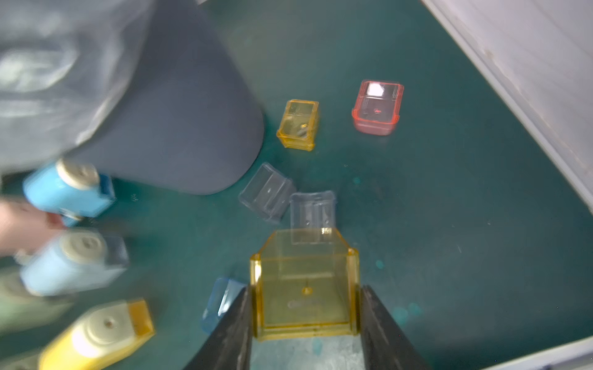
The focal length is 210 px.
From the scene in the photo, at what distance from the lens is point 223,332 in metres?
0.071

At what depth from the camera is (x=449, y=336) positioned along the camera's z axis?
217mm

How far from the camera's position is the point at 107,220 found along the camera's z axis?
0.367 metres

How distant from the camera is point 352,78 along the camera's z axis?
13.02 inches

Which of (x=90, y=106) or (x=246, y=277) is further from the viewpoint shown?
(x=246, y=277)

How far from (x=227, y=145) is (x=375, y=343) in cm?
24.0

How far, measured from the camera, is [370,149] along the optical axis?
292mm

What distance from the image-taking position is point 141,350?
289 mm

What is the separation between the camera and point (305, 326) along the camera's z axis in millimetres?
86

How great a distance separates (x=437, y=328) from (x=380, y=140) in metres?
0.216

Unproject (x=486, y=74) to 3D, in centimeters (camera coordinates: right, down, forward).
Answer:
(24.8, -13.5, 28.4)

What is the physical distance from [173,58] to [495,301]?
0.368m

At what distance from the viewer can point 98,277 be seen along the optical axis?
0.974 feet

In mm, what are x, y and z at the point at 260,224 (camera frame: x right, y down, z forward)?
(-63, 59, 299)

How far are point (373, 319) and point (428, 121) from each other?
0.281 m

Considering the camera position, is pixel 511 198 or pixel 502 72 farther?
pixel 502 72

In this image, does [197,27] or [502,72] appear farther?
[502,72]
